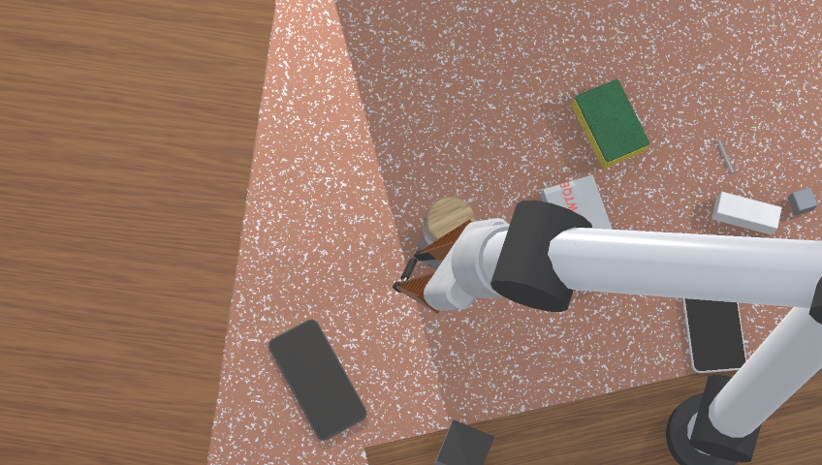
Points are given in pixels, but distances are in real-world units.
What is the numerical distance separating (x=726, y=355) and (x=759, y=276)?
2.610 ft

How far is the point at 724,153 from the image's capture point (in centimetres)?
245.5

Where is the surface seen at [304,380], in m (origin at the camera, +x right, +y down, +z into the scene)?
(-0.138, 0.192, 2.334)

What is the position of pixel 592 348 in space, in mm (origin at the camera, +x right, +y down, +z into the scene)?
(240, 153, 2377)

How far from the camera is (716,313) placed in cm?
239.0

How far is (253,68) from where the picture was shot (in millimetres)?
3136

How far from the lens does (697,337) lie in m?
2.380

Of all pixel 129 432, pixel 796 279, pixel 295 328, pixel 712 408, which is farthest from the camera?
pixel 129 432

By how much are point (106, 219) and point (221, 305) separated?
0.247m

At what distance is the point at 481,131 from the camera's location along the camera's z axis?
96.36 inches

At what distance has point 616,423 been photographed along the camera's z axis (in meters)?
2.351

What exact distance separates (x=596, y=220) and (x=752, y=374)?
511 mm

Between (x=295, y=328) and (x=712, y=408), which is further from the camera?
(x=295, y=328)

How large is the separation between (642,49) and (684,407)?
509 mm

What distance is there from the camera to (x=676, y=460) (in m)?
2.338

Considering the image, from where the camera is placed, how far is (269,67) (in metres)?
2.453

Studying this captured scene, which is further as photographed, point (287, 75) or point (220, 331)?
point (220, 331)

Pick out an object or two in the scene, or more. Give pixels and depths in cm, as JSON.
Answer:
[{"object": "sponge", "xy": [610, 123], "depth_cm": 242.4}, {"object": "phone", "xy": [317, 380], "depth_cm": 233.5}]
